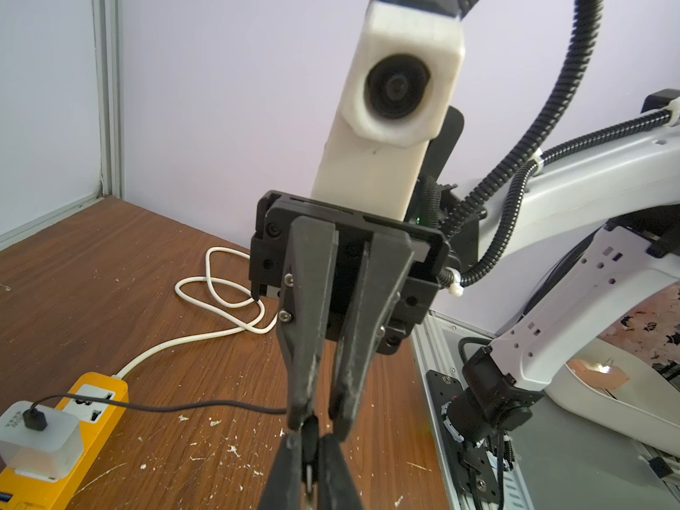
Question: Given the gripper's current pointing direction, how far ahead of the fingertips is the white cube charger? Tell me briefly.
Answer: 7.2 cm forward.

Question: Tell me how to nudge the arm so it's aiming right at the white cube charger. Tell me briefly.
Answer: Correction is 19.4 cm to the left and 11.6 cm down.

